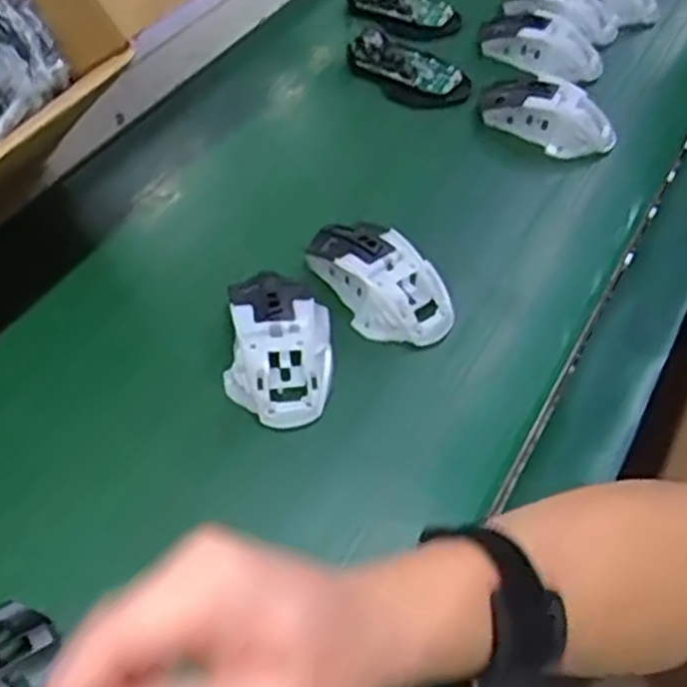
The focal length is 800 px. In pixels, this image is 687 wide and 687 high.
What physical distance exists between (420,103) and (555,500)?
0.418m

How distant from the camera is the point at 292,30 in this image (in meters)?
1.147

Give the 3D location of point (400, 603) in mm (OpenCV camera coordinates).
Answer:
(22, 98, 298)

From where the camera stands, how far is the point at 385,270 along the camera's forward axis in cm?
51.5

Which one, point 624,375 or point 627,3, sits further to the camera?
point 627,3

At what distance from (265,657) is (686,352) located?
879 millimetres

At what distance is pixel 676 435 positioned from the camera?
1.024m

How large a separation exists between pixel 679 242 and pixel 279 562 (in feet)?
1.417

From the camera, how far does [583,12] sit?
0.730 meters

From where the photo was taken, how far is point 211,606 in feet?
0.855

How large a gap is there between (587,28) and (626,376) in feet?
1.241

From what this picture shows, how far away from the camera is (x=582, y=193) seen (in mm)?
681

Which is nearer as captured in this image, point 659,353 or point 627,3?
point 659,353

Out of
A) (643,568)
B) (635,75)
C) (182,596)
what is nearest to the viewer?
(182,596)

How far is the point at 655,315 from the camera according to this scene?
0.551 m

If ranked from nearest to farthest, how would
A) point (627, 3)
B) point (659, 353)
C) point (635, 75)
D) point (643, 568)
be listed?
point (643, 568), point (659, 353), point (627, 3), point (635, 75)

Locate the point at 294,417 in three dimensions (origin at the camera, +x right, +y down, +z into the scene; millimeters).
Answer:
(-29, 44, 471)

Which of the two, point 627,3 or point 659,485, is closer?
point 659,485

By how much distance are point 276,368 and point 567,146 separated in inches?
12.71

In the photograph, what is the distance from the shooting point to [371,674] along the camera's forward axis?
0.279 m

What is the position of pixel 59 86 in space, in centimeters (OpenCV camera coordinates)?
(-18.0, -16.3, 50.5)

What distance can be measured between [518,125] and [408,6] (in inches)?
7.92

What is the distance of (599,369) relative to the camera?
0.513 metres
